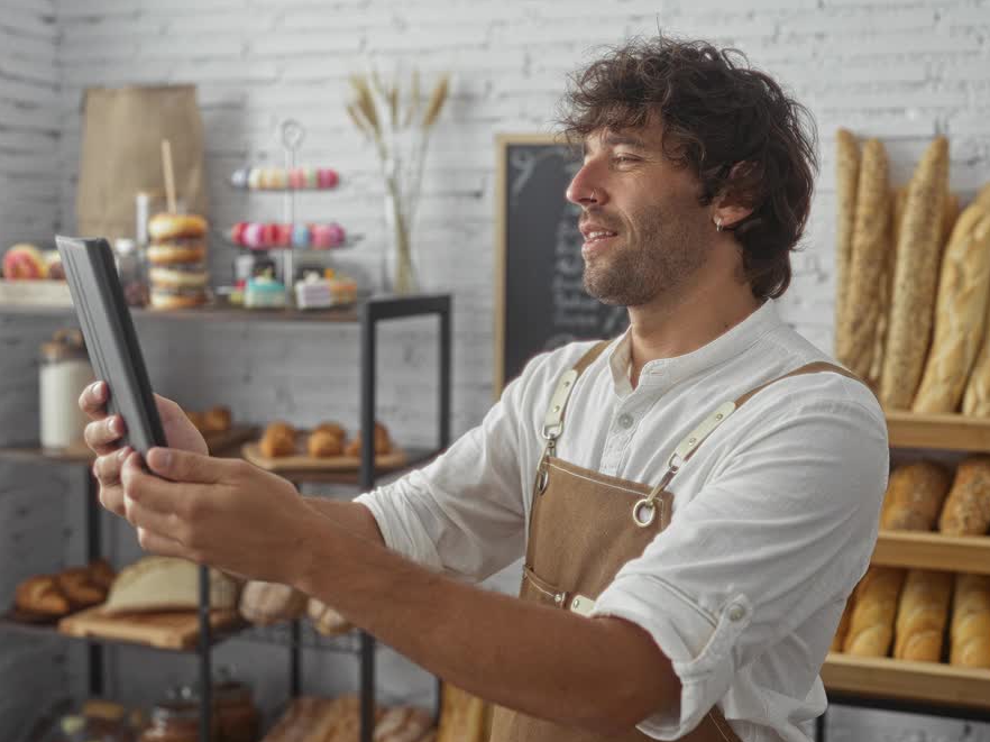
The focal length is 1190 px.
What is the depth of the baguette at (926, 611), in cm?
256.1
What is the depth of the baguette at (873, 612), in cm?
259.0
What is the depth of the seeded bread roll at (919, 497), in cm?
263.5
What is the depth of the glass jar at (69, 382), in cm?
319.3
